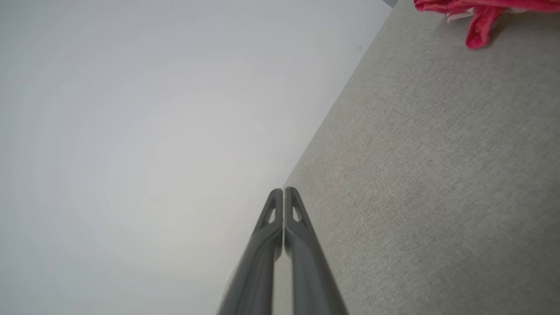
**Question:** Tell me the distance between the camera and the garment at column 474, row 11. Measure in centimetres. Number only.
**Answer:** 15.9

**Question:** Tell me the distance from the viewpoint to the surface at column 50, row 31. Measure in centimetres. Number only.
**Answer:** 41.2

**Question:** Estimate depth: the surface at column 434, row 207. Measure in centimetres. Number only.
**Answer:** 15.6

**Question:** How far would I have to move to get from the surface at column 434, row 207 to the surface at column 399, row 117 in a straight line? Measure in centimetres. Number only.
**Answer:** 10.2

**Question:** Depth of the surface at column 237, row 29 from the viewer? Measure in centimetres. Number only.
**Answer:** 48.1

